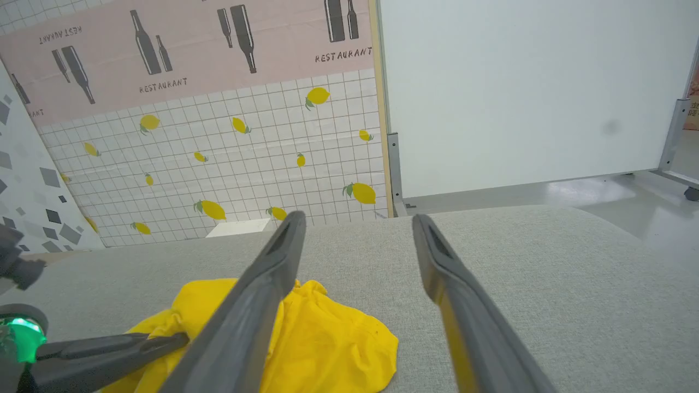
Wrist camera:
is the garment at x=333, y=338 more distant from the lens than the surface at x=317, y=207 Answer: no
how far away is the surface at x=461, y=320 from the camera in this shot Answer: approximately 6.8 cm
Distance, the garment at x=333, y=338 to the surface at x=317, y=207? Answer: approximately 77.9 cm
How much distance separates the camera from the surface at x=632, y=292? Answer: approximately 27.0 cm
